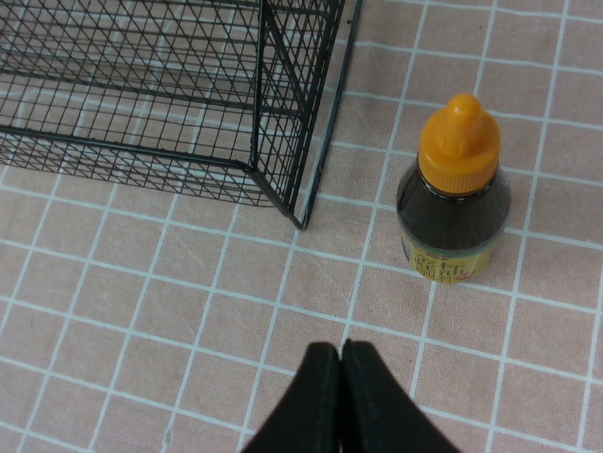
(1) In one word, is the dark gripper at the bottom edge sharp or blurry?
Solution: Blurry
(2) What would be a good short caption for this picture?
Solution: Bottle and wire basket on tiles
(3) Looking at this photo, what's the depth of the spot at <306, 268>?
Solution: About 381mm
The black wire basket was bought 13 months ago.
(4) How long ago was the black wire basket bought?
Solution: The black wire basket was bought 13 months ago.
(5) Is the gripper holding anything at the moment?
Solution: No, nothing
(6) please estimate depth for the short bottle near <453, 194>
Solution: About 234mm
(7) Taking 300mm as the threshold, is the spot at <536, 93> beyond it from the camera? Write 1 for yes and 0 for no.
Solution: 1
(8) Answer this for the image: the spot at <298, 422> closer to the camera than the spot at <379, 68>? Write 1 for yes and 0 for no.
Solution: 1
